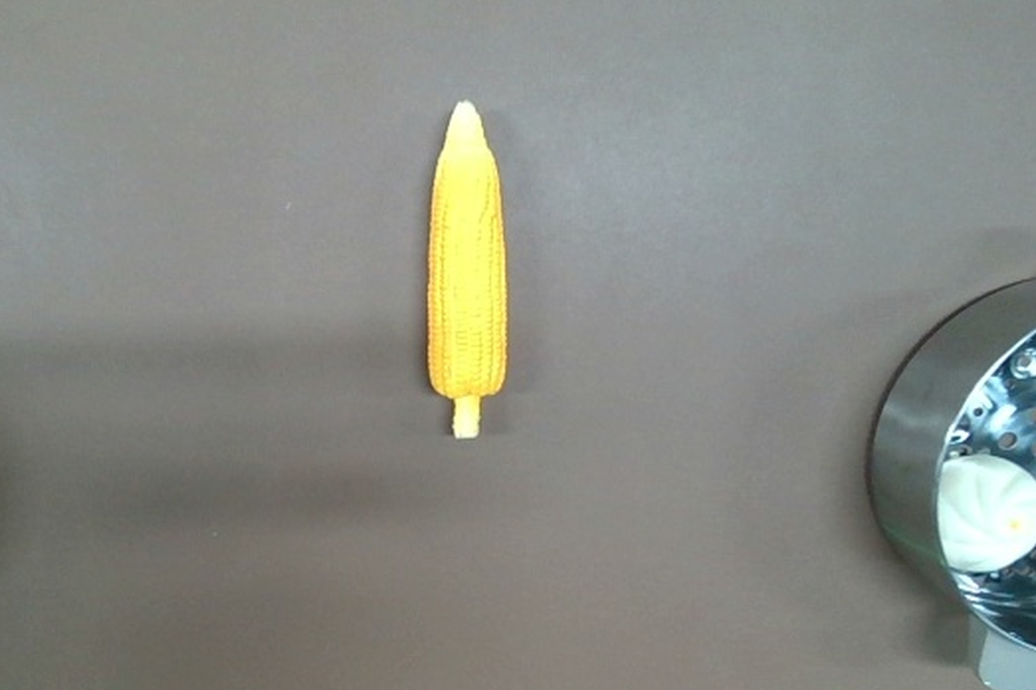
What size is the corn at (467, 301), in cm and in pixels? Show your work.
True size ≈ 20.8 cm
Edge pixels: (467, 102), (467, 437)
Size in the image = 437 - 102 = 335 px
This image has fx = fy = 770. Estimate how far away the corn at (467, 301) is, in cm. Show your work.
Depth = focal length × true size / size in the image = 770 × 20.8 / 335 = 47.8 cm
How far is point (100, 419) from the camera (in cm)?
54.4
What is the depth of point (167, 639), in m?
0.584
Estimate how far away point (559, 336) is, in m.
0.518
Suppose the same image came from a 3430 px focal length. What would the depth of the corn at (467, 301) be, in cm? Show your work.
Depth = focal length × true size / size in the image = 3430 × 20.8 / 335 = 213.0 cm
